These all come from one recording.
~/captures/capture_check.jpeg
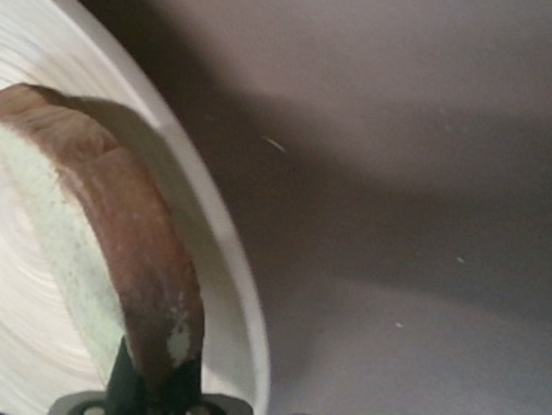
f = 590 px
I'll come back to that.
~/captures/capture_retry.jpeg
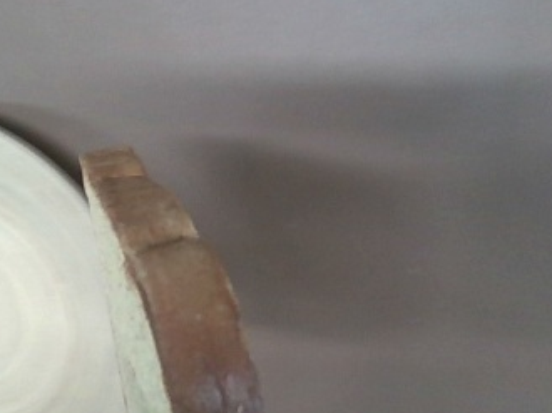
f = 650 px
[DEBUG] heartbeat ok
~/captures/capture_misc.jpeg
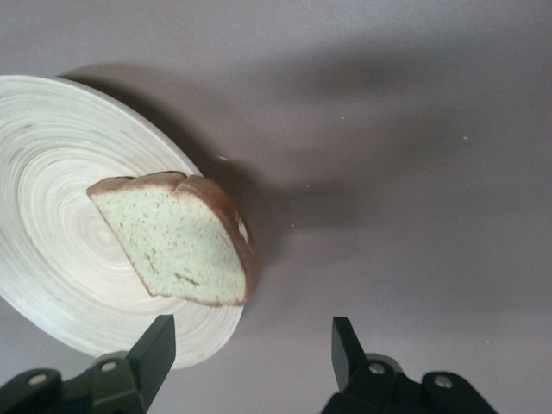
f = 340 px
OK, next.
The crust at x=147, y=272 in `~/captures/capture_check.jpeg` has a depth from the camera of 0.138 m.
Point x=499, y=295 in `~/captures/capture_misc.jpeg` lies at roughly 0.269 m from the camera.
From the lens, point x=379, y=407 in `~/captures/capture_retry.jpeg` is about 0.435 m away.
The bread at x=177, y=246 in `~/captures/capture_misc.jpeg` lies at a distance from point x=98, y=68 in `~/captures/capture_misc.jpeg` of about 0.151 m.
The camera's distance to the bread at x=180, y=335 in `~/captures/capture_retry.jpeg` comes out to 0.132 m.
